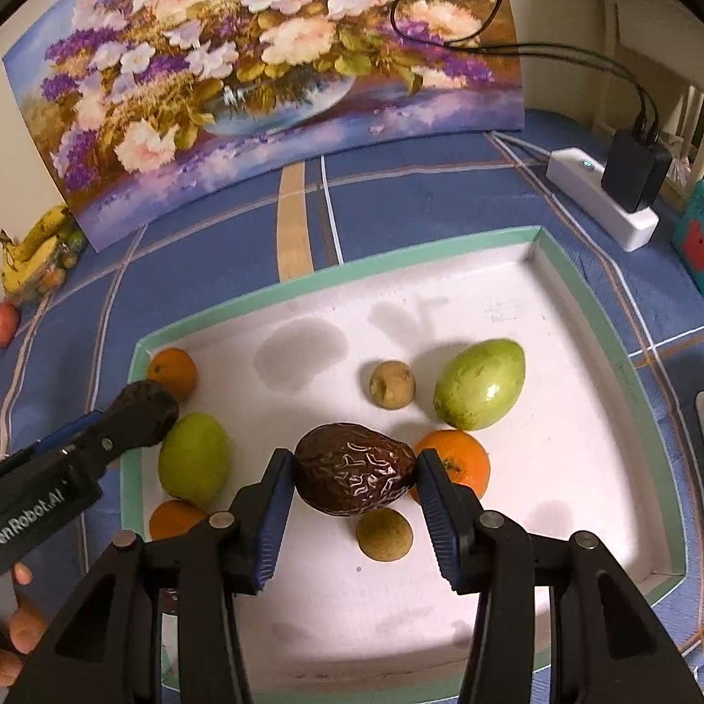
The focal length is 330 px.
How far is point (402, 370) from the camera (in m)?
0.16
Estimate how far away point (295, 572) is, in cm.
14.7
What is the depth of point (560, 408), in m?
0.16
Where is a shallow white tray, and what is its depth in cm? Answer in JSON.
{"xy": [340, 626], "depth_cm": 13.1}
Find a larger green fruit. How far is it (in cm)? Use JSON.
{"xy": [478, 387], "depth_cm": 13.6}
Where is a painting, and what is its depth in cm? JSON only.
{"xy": [207, 125], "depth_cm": 25.9}
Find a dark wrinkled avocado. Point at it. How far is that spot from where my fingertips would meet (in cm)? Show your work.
Where the fingertips would meet: pixel (354, 463), depth ~ 12.9 cm
Dark wrinkled avocado: pixel (352, 470), depth ~ 10.6 cm
Ahead = object depth - fingertip depth = 10.6 - 12.9 = -2.3 cm
Right of the fingertips ~ -0.1 cm
Down from the fingertips ~ -0.4 cm
Straight-line distance = sqrt(ahead**2 + right**2 + down**2) = sqrt((-2.3)**2 + (-0.1)**2 + (-0.4)**2) = 2.3 cm
